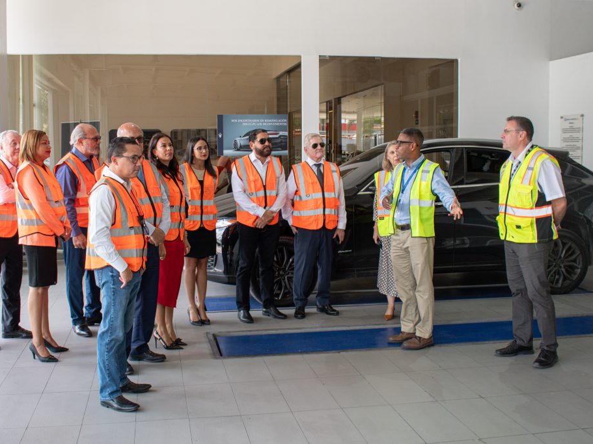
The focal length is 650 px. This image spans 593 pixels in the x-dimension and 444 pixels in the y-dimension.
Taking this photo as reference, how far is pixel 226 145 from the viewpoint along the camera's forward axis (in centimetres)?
933

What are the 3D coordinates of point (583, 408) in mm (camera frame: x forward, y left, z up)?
(4080, -1802, -1173)

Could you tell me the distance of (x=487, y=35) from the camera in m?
9.85

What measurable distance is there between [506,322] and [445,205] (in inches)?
69.3

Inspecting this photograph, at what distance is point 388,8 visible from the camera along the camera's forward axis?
9.38 metres

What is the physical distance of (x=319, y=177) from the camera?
6190mm

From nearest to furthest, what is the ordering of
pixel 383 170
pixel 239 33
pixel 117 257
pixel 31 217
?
pixel 117 257 < pixel 31 217 < pixel 383 170 < pixel 239 33

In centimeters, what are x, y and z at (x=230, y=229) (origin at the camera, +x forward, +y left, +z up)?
(654, 67, -7)

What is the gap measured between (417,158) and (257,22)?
4574 millimetres

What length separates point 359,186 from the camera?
22.1 ft

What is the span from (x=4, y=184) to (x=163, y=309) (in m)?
1.63

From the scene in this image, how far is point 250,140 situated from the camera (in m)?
6.20

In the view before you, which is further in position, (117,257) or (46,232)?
(46,232)

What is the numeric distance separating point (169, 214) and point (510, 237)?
8.61 ft

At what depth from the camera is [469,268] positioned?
6.99m

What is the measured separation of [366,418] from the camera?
12.8ft

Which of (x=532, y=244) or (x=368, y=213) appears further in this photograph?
(x=368, y=213)

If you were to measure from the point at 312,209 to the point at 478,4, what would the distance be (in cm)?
547

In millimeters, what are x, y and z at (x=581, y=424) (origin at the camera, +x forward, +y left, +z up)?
(3842, -1686, -1197)

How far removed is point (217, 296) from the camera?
7.35m

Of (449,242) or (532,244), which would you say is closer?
(532,244)

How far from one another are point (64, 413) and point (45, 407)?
0.19 m

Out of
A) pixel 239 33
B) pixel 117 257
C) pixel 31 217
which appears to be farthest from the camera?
pixel 239 33
